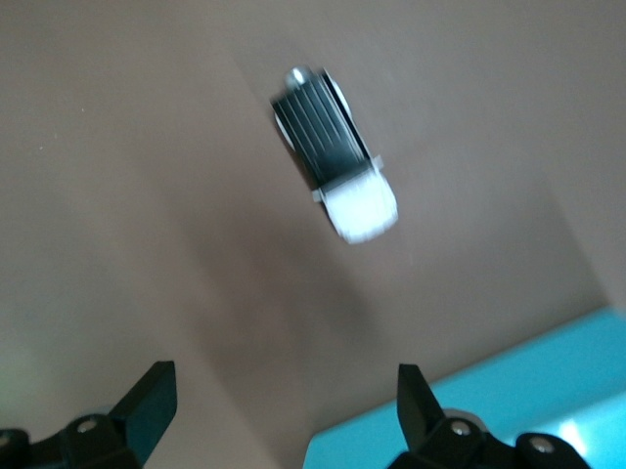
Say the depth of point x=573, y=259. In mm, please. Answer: About 314 mm.
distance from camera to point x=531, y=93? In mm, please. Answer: 291 mm or so.
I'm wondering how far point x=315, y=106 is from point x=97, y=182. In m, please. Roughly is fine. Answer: About 0.20 m apart.
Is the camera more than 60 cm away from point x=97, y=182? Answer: Nope.
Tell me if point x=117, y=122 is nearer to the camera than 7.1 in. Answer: Nope.
